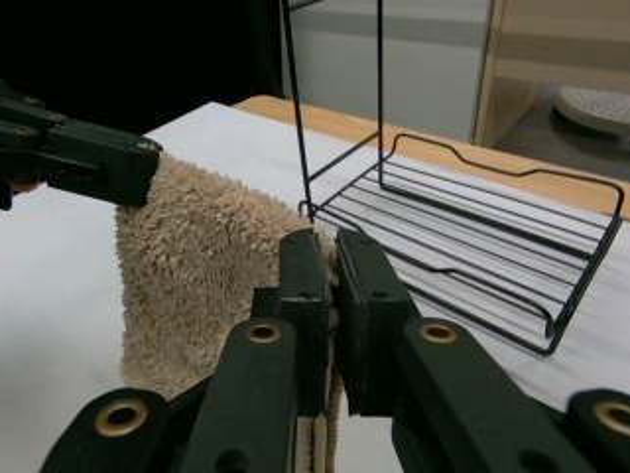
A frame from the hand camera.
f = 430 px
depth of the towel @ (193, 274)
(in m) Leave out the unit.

0.167

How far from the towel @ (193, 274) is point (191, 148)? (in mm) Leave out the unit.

429

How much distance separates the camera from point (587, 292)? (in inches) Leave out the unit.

12.4

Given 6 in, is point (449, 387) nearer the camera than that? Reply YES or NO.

YES.

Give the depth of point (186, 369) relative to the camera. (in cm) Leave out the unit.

18.6

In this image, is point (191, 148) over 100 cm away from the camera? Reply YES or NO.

NO.

